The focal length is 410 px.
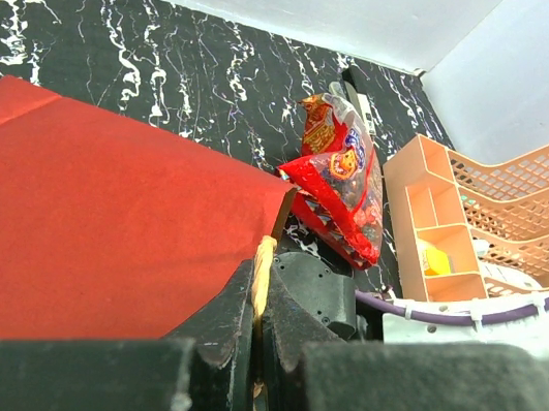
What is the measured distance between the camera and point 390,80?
0.934 meters

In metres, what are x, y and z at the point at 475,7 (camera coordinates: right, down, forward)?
(0.442, -0.436, 0.909)

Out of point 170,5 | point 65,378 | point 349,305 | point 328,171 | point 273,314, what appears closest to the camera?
point 65,378

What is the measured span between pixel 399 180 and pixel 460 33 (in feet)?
1.682

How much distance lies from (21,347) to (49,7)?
64.3cm

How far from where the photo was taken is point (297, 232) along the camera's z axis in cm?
54.8

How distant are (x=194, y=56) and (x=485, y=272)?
564mm

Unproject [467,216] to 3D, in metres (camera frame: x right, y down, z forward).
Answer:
(0.339, 0.019, 0.714)

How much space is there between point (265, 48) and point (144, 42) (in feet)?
0.779

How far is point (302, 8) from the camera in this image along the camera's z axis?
0.789 meters

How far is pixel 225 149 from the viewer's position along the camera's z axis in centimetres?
56.5

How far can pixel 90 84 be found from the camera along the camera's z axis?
1.662 ft

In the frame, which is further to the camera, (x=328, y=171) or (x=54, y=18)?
(x=54, y=18)

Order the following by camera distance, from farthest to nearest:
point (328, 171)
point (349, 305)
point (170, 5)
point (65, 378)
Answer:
point (170, 5) > point (328, 171) > point (349, 305) > point (65, 378)

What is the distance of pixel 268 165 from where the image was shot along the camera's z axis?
1.934ft

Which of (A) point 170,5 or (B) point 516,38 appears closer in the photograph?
(A) point 170,5

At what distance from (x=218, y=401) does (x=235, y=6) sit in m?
0.796

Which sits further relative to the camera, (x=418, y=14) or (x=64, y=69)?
(x=418, y=14)

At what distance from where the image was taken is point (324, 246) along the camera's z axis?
0.560 m

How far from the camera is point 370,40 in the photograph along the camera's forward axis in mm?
911

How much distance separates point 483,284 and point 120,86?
0.547 meters

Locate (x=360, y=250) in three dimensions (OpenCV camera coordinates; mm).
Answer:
(110, 58, 523)

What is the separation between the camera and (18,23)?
19.71 inches
